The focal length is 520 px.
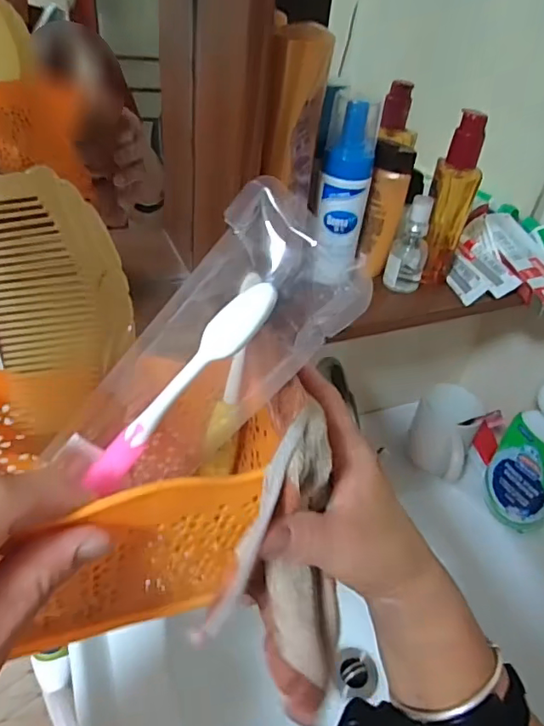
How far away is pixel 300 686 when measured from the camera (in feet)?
0.807

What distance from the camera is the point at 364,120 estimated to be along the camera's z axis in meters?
0.427

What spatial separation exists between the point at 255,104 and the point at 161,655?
0.496 m

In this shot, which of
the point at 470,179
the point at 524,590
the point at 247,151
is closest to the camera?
the point at 247,151

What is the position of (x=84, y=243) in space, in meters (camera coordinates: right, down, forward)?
(-0.069, -0.044, 0.194)

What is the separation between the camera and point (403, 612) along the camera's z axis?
0.265m

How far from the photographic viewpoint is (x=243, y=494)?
0.215 metres

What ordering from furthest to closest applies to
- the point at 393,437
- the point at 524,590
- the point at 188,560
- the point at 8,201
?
the point at 393,437, the point at 524,590, the point at 188,560, the point at 8,201

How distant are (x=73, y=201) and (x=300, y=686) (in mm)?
233

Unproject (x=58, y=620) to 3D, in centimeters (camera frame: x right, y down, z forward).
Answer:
(-9.3, 11.2, 22.9)

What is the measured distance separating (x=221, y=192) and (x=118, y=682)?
437 millimetres

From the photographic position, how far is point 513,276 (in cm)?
50.6

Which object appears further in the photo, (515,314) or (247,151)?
(515,314)

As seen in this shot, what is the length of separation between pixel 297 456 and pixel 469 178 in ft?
1.186

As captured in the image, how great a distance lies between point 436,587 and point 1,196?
0.856 feet

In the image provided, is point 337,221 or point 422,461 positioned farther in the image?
point 422,461

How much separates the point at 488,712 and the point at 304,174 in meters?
0.370

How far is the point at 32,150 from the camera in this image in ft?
1.906

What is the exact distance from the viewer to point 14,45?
516 mm

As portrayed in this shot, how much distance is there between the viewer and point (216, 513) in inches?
8.46

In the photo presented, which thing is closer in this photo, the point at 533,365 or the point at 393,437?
the point at 533,365

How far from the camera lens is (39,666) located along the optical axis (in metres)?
0.606

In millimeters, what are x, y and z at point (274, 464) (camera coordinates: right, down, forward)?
(1, 39, 201)
